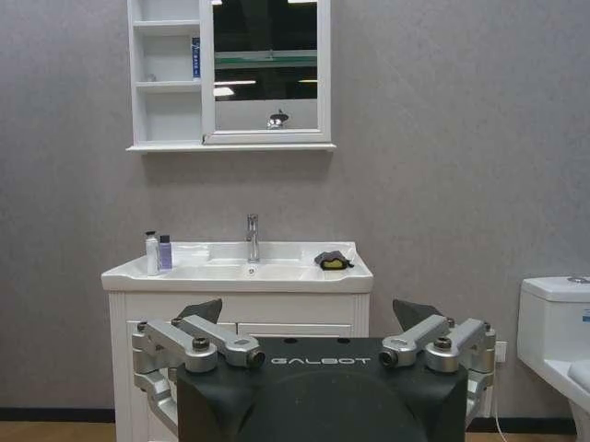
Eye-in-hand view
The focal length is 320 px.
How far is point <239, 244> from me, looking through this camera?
128.8 cm from the camera.

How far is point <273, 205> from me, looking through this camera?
129.3 cm from the camera.

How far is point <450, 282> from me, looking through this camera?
128.2 cm from the camera.

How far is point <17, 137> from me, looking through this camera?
131.2 cm from the camera.

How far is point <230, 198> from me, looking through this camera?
129.8 cm from the camera.

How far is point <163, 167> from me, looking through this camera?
129.8 cm from the camera.

